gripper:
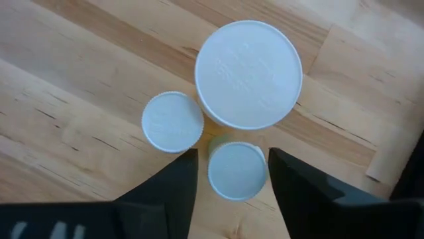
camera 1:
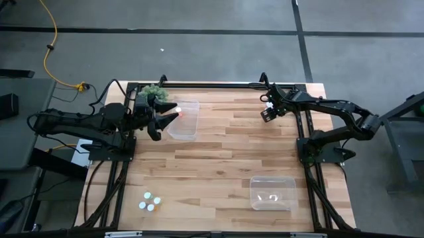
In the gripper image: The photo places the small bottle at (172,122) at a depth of 91 mm.
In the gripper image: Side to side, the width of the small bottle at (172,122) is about 26 mm.
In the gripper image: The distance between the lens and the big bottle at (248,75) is 88 mm.
